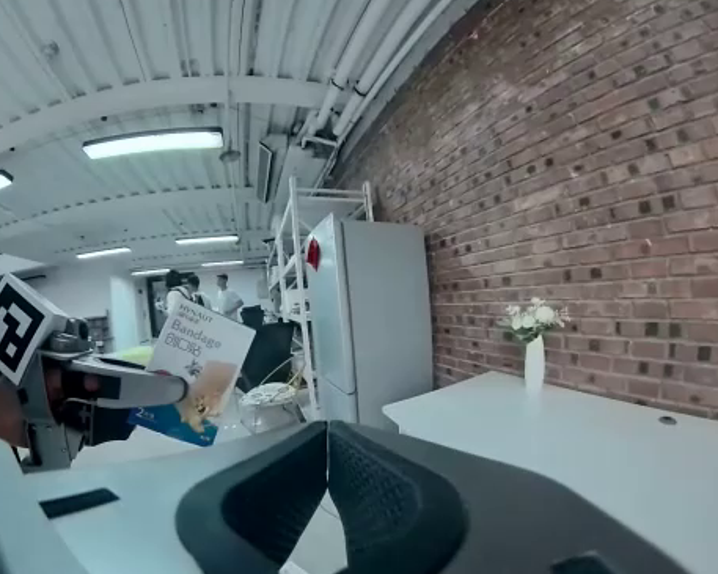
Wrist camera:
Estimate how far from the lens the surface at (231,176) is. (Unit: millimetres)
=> about 2893 millimetres
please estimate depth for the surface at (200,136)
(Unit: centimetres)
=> about 150.7 centimetres
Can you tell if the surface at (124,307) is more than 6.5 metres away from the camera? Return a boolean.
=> false
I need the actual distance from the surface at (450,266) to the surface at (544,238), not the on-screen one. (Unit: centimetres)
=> about 50.8 centimetres
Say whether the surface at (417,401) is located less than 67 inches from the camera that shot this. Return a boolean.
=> true
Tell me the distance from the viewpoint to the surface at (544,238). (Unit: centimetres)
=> about 79.4 centimetres
